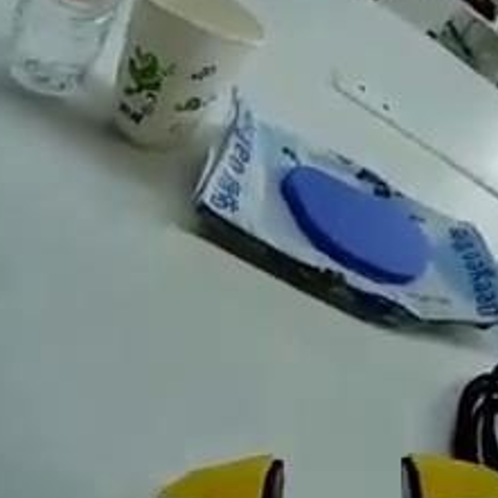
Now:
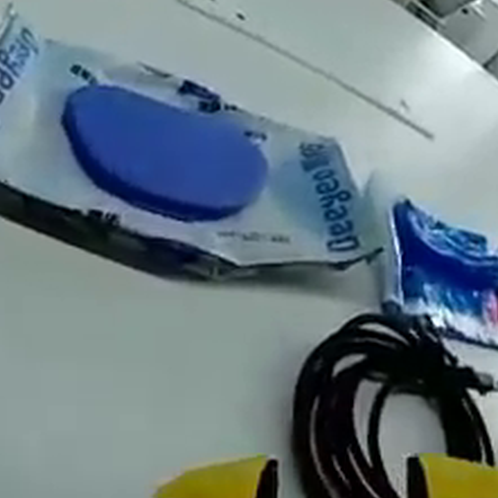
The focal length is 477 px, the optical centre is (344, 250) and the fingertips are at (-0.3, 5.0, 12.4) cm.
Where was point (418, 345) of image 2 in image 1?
out of view
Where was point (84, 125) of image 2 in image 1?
[304, 199]
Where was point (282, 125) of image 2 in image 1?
[434, 211]
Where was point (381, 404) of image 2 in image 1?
out of view
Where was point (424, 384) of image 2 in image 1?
out of view
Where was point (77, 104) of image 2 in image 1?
[296, 181]
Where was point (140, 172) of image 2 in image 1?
[348, 241]
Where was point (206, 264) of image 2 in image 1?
[397, 316]
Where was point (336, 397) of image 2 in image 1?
[479, 428]
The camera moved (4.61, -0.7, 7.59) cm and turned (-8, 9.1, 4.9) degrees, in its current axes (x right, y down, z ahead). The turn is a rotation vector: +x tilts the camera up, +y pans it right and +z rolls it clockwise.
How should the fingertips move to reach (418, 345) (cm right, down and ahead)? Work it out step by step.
Match in image 1: out of view, so can't triangulate
Depth by eye ≈ 23.0 cm
Right of the camera = (x - centre x) · depth / focal length = (418 - 344) · 23.0 / 477 = 3.6 cm
Down from the camera = (y - centre y) · depth / focal length = (345 - 250) · 23.0 / 477 = 4.6 cm
From the fingertips = (right, down, depth) - fingertips = (3.6, 4.6, 23.0) - (-0.3, 5.0, 12.4) = (3.9, -0.4, 10.6) cm
Would the fingertips close on that exact spot? no
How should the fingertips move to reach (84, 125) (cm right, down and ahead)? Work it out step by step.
Match in image 1: (304, 199)
Lens distortion: too large to triangulate
Depth by eye ≈ 18.4 cm
Right of the camera ≈ -11.6 cm
Down from the camera ≈ -5.6 cm
From the fingertips = (right, down, depth) - fingertips = (-11.6, -5.6, 18.4) - (-0.3, 5.0, 12.4) = (-11.3, -10.6, 6.0) cm
Would the fingertips close on that exact spot? no
